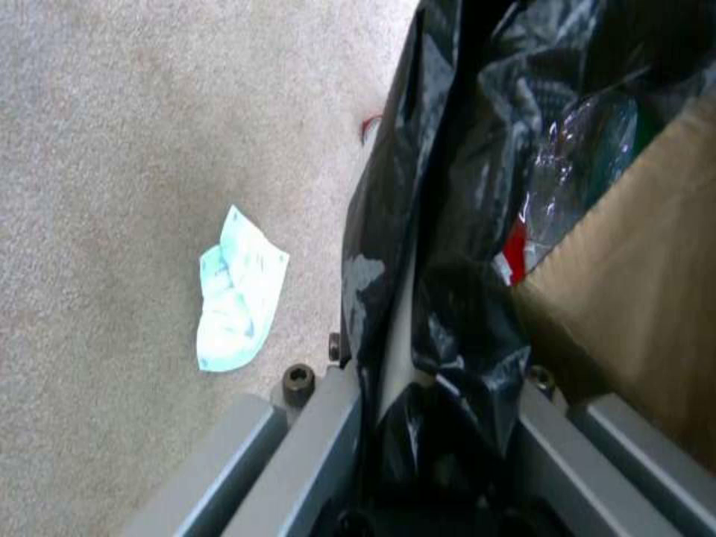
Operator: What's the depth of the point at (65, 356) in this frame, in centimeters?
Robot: 28.3cm
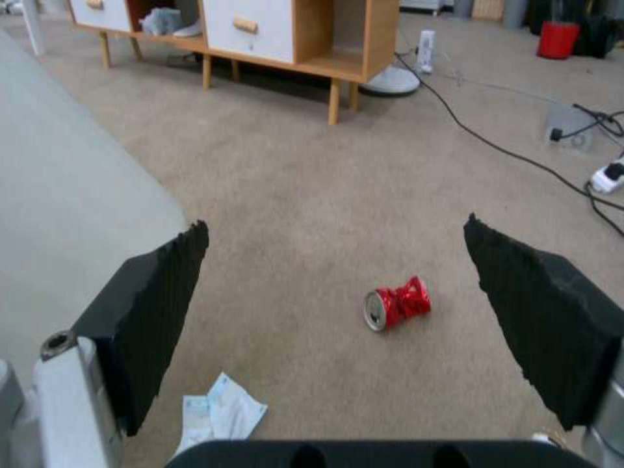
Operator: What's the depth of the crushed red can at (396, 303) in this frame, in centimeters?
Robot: 56.9cm
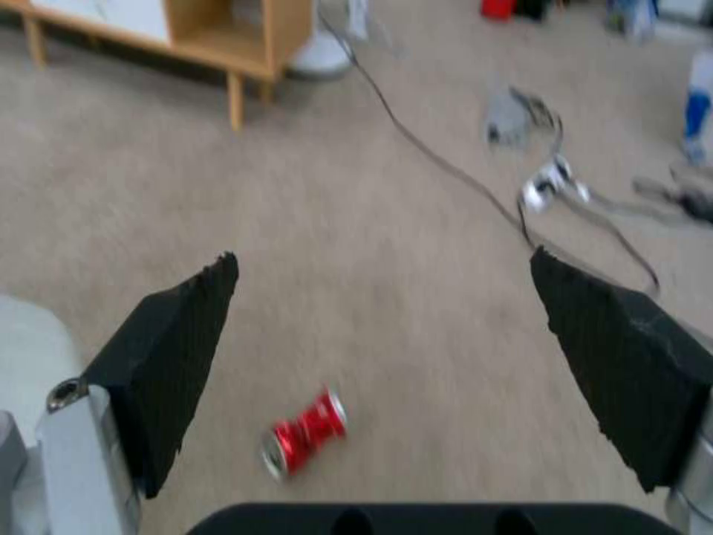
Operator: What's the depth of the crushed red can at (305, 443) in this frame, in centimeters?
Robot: 51.2cm
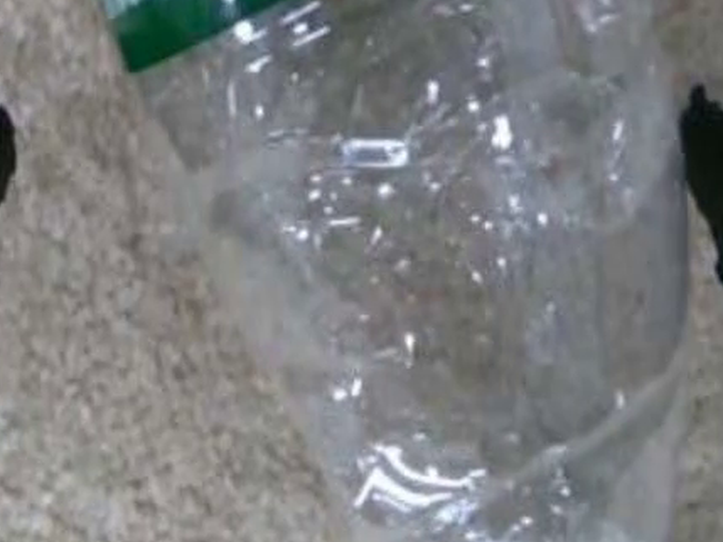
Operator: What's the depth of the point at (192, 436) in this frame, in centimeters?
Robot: 14.4cm
